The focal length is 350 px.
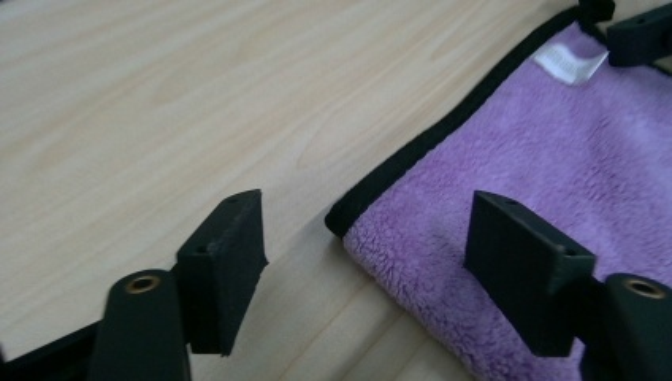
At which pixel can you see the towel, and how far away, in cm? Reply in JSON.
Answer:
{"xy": [514, 150], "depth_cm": 13.4}

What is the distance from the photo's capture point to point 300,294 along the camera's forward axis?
0.376ft

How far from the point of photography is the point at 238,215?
81 millimetres

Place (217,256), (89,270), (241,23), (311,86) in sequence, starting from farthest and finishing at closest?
1. (241,23)
2. (311,86)
3. (89,270)
4. (217,256)

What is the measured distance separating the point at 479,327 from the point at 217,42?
17.8 cm

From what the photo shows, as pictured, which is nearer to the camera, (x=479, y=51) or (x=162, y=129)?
(x=162, y=129)

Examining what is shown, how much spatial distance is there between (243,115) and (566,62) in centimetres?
16.4

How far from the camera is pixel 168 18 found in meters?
0.190

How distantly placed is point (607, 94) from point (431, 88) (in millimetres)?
84

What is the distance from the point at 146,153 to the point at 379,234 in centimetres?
10.4

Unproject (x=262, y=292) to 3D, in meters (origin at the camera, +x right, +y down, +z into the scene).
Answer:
(-0.024, 0.034, 0.114)

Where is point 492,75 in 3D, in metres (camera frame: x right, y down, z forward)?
(0.079, -0.058, 0.173)

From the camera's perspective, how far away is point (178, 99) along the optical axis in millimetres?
158

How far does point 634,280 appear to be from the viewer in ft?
0.203

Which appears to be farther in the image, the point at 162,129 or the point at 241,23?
the point at 241,23

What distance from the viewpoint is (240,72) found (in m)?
0.170

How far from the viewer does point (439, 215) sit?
0.103 meters

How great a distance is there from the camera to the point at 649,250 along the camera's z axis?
0.344 feet
